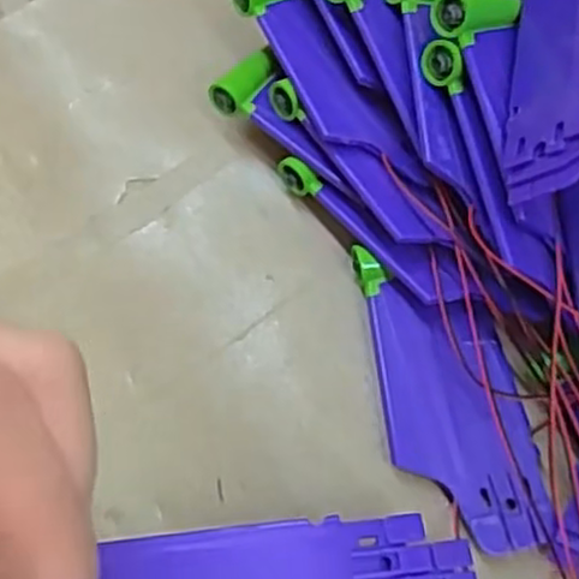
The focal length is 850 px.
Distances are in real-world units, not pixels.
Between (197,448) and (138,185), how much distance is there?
0.09 m

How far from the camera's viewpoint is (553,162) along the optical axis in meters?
0.20

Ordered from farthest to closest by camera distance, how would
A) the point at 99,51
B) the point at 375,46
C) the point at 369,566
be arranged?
the point at 99,51, the point at 375,46, the point at 369,566

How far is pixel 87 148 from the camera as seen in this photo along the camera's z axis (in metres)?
0.28

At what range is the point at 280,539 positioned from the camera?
21.4cm

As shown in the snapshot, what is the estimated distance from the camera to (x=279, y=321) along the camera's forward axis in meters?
0.26

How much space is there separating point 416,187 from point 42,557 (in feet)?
0.49

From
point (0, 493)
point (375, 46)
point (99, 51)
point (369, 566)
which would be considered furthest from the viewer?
point (99, 51)

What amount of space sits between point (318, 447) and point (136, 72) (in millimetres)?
145

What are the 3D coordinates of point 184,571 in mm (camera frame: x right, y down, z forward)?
(-24, 65, 207)

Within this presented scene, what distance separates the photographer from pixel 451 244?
238 millimetres

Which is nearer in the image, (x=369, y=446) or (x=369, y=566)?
(x=369, y=566)

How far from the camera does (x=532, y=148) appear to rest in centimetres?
20.6

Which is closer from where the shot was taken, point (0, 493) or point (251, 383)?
point (0, 493)

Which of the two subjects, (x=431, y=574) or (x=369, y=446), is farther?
(x=369, y=446)

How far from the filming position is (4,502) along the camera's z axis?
0.13m

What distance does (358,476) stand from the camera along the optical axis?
24.1 cm

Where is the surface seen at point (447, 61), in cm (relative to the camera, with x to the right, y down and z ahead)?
(4.3, -6.2, 22.5)

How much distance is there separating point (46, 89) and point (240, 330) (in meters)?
0.11

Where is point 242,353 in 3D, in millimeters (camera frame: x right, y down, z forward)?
(-14, 18, 256)

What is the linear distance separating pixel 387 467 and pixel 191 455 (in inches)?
2.14

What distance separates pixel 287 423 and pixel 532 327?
74 mm

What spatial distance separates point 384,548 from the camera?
0.22m
